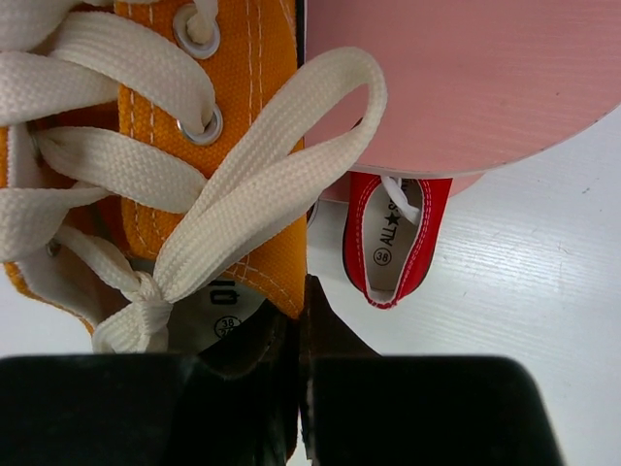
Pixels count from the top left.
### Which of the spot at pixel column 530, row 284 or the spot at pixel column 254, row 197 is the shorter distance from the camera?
the spot at pixel column 254, row 197

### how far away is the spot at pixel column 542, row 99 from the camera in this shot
130 millimetres

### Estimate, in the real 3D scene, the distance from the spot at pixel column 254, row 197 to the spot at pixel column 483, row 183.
281 millimetres

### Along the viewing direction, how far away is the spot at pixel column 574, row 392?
305 millimetres

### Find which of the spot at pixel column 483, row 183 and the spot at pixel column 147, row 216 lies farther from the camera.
the spot at pixel column 483, row 183

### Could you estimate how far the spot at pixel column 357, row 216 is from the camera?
242 millimetres

